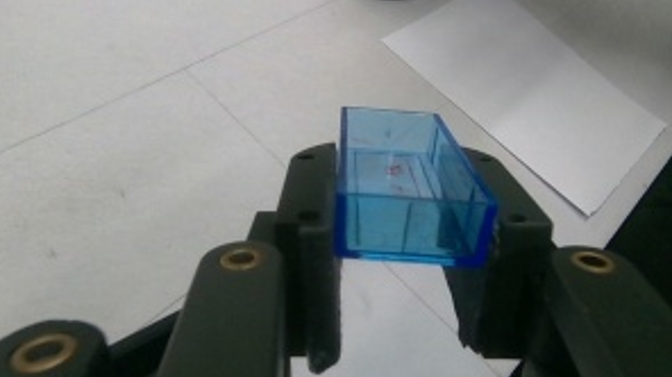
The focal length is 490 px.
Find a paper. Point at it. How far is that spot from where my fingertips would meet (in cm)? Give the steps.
Where the fingertips would meet: pixel (378, 212), depth ~ 10.8 cm
Paper: pixel (514, 78), depth ~ 28.5 cm
Forward = object depth - fingertip depth = 28.5 - 10.8 = 17.7 cm
Right of the fingertips ~ 8.7 cm
Down from the fingertips ~ -8.6 cm
Total distance = sqrt(forward**2 + right**2 + down**2) = sqrt(17.7**2 + 8.7**2 + (-8.6)**2) = 21.5 cm
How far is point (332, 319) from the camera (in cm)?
9.0
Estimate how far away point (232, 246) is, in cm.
8.2
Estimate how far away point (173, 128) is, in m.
0.214
